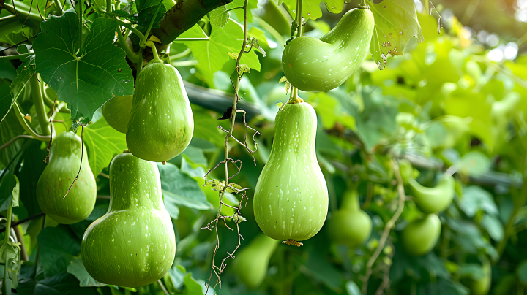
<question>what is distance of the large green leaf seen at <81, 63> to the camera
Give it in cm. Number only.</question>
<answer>90.1</answer>
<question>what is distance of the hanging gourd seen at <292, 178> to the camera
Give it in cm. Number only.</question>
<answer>87.0</answer>
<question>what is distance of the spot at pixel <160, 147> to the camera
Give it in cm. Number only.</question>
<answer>82.5</answer>
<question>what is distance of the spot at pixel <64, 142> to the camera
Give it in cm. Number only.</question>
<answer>109.3</answer>
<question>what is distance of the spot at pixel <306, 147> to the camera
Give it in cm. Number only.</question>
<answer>94.4</answer>
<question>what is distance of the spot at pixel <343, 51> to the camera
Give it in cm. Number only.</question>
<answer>84.7</answer>
